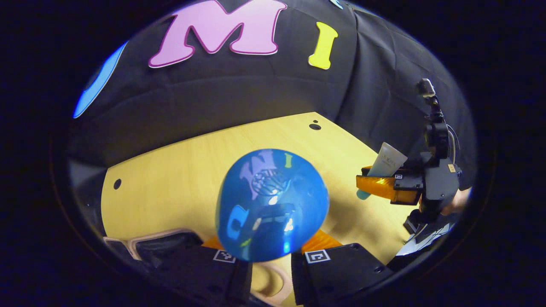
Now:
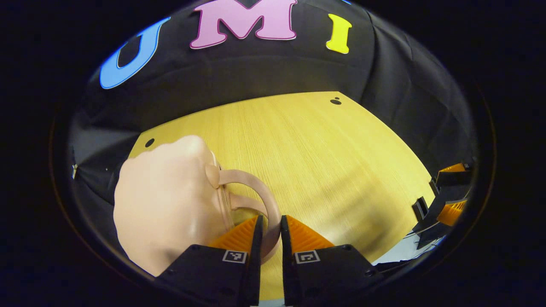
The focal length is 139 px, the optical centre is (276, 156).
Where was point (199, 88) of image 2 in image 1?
[162, 118]
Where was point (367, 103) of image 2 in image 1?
[343, 122]
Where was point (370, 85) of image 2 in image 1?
[348, 101]
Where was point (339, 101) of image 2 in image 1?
[319, 125]
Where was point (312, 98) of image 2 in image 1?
[289, 124]
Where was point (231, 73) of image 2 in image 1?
[198, 99]
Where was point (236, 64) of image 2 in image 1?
[204, 88]
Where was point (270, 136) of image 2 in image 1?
hidden
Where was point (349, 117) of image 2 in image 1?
[331, 145]
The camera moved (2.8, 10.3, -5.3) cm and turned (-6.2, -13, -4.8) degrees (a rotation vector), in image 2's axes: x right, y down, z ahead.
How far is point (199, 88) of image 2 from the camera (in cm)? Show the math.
Match in image 1: (162, 118)
Lens distortion: too large to triangulate
Depth by eye ≈ 40.5 cm
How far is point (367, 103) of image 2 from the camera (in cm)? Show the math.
Match in image 1: (343, 122)
Lens distortion: too large to triangulate
Depth by eye ≈ 73.6 cm
